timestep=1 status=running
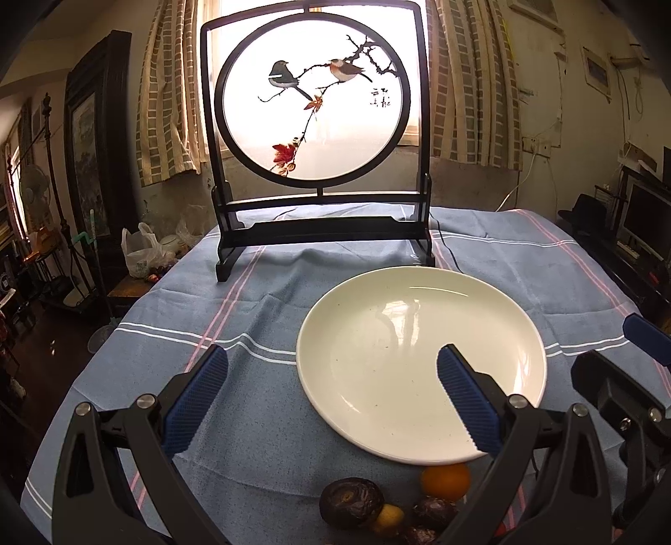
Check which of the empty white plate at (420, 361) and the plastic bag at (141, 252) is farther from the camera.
the plastic bag
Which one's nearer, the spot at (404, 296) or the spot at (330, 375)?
the spot at (330, 375)
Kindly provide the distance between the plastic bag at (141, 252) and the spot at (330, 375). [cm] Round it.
109cm
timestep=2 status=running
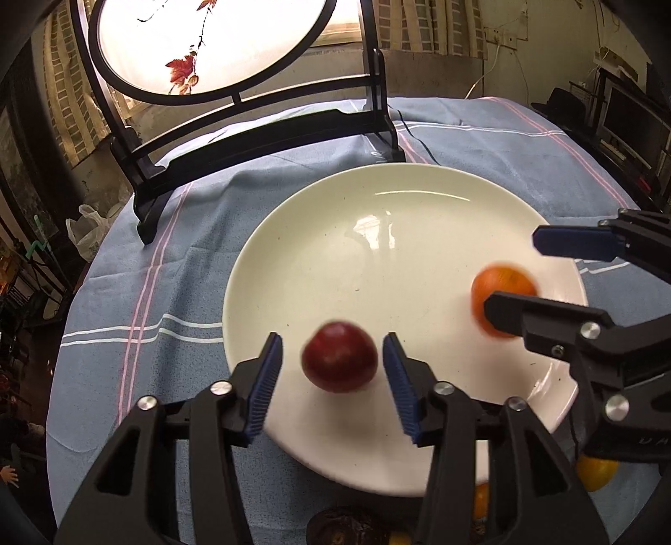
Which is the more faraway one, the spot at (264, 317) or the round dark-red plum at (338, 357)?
the spot at (264, 317)
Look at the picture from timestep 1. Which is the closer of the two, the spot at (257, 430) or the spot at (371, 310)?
the spot at (257, 430)
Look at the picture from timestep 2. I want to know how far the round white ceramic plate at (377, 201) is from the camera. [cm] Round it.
23cm
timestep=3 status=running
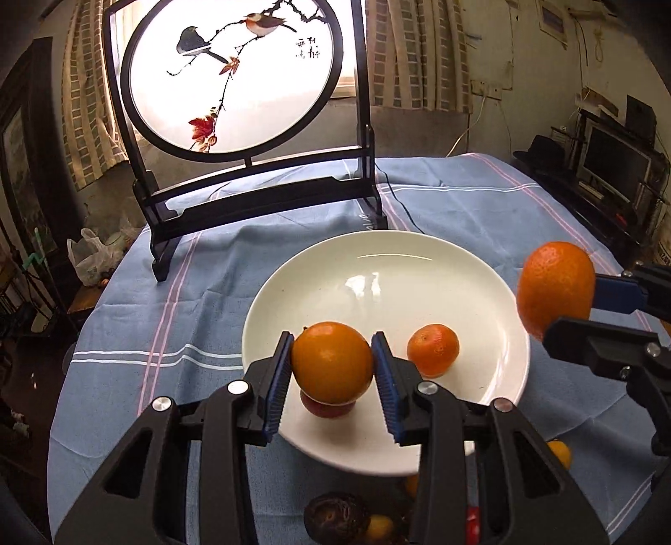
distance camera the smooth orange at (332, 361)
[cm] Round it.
10cm
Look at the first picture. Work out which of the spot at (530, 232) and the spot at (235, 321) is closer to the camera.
the spot at (235, 321)
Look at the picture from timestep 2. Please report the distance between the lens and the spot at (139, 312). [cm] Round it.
20cm
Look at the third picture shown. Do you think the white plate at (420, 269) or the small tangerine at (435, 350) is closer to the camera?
the small tangerine
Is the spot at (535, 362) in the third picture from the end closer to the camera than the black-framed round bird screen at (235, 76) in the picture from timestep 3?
yes
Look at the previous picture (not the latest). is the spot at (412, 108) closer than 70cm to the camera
yes
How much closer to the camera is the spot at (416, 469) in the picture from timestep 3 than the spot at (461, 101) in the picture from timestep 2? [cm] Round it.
31cm
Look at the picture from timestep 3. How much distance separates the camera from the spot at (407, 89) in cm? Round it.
67cm
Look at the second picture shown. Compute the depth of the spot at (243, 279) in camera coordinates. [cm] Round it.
17cm
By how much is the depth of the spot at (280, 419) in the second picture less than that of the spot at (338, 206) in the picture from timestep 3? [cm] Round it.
31cm
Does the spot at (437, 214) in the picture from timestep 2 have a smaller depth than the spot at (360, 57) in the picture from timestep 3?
yes
